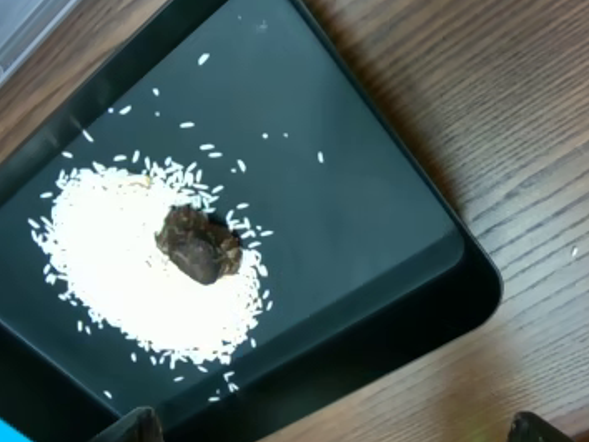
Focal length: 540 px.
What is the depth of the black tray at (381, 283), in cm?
27.1
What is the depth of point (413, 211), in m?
0.268
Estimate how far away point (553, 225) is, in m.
0.269
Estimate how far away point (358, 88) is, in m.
0.235
